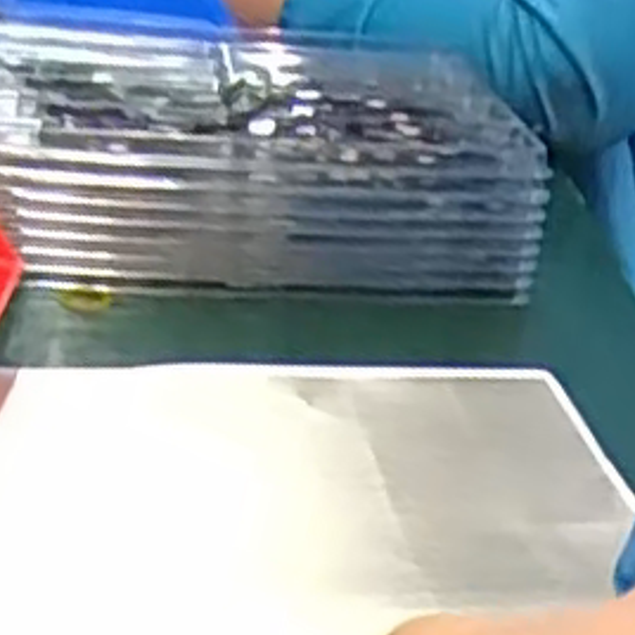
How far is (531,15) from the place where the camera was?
2.555 ft

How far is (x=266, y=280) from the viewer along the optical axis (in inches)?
22.94

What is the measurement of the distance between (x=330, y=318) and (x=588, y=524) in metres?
0.193

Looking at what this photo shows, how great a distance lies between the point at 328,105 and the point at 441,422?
0.220 metres

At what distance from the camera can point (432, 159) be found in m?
0.581

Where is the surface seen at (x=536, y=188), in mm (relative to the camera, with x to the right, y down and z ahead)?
(94, -55, 581)

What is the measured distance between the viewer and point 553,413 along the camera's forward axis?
0.497 meters

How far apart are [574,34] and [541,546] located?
16.85 inches

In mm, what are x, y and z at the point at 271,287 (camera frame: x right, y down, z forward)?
(-20, -12, 584)

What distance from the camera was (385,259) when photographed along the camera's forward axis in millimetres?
587

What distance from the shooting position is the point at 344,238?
0.583 m

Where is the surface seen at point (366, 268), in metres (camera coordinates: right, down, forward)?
(0.021, -0.021, 0.588)

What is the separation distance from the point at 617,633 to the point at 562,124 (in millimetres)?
569

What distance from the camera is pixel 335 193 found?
0.577 metres

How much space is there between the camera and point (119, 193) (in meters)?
0.566

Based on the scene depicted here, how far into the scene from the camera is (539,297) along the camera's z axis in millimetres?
593
